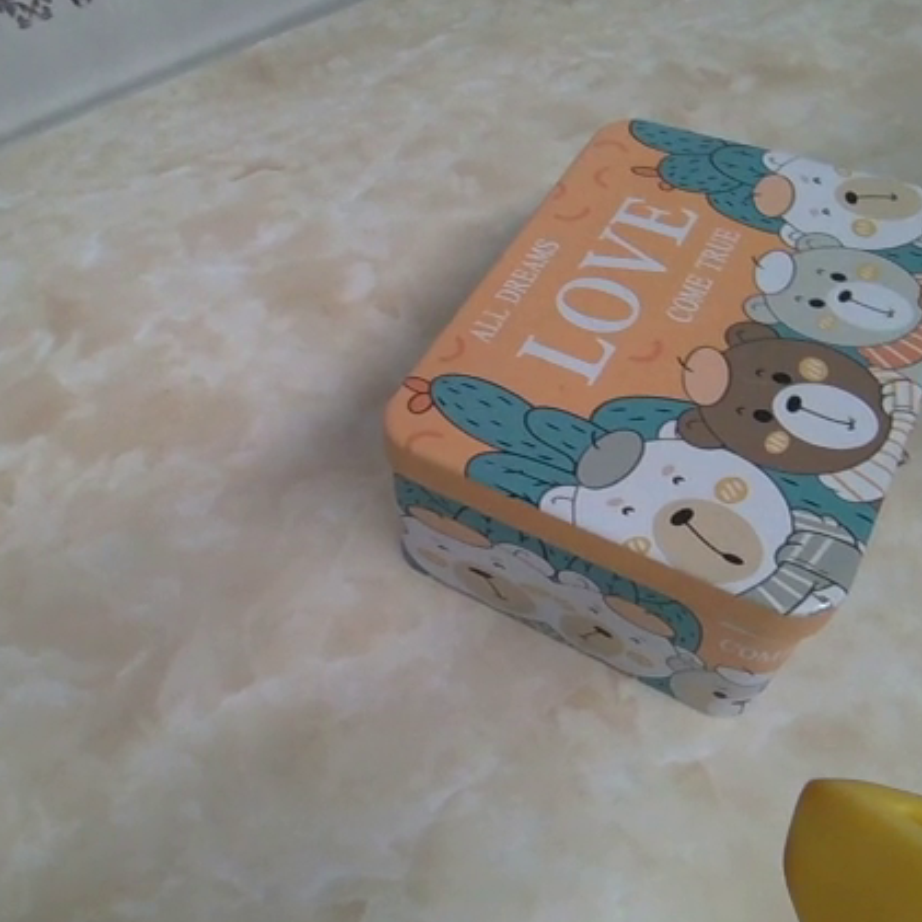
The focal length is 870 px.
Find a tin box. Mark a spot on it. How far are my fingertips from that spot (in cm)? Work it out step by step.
Where the fingertips would meet: at (358, 820), depth ≈ 9.4 cm
Tin box: at (651, 434), depth ≈ 23.5 cm
Ahead = object depth − fingertip depth = 23.5 − 9.4 = 14.1 cm
Right of the fingertips ≈ 8.1 cm
Down from the fingertips ≈ -5.4 cm
Straight-line distance = √(ahead² + right² + down²) = √(14.1² + 8.1² + (-5.4)²) = 17.1 cm
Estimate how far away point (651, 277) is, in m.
0.27
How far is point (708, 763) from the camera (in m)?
0.26
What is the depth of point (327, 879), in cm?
24.9
